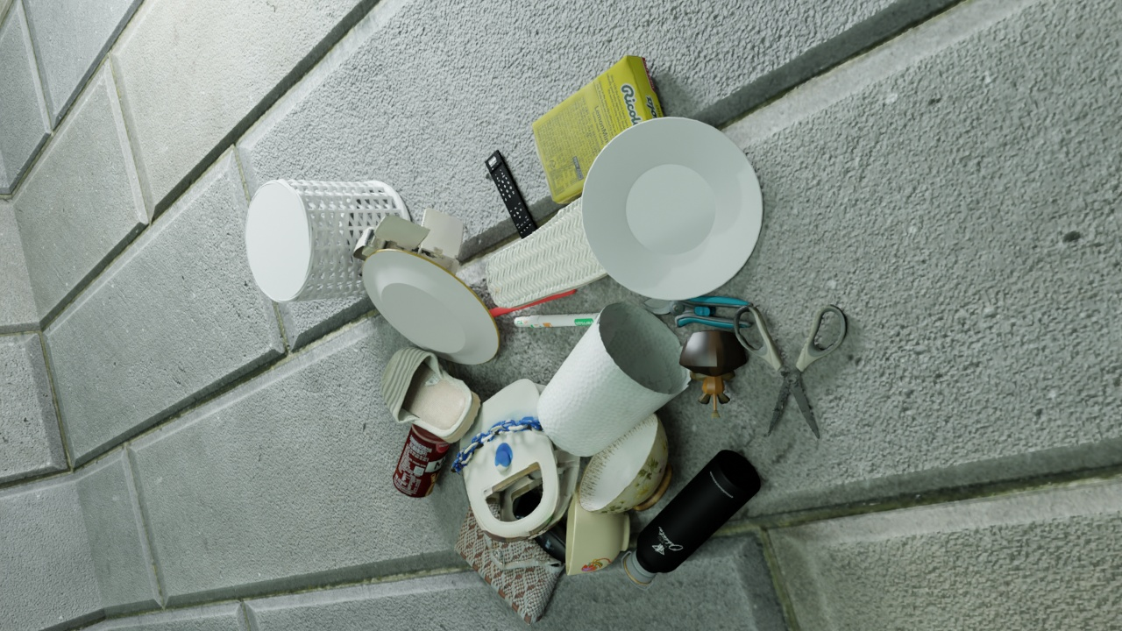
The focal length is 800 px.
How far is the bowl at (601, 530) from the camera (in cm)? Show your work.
Opposite edges: (576, 492), (575, 574)
Physical size across the line of sight ≈ 10.6 cm
Size in pixels = sqrt((576 - 575)^2 + (574 - 492)^2) = 82 px
Depth = focal length * physical size / size in pixels = 800 * 10.6 / 82 = 103.4 cm
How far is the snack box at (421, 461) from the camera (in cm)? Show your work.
Opposite edges: (431, 434), (405, 495)
Physical size across the line of sight ≈ 10.5 cm
Size in pixels = sqrt((431 - 405)^2 + (495 - 434)^2) = 66 px
Depth = focal length * physical size / size in pixels = 800 * 10.5 / 66 = 127.3 cm
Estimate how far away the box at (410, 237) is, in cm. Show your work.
Opposite edges: (361, 234), (460, 248)
Physical size across the line of sight ≈ 14.3 cm
Size in pixels = sqrt((460 - 361)^2 + (248 - 234)^2) = 100 px
Depth = focal length * physical size / size in pixels = 800 * 14.3 / 100 = 114.4 cm
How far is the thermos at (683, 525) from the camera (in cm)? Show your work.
Opposite edges: (631, 579), (749, 461)
Physical size across the line of sight ≈ 20.0 cm
Size in pixels = sqrt((749 - 631)^2 + (579 - 461)^2) = 167 px
Depth = focal length * physical size / size in pixels = 800 * 20.0 / 167 = 95.8 cm
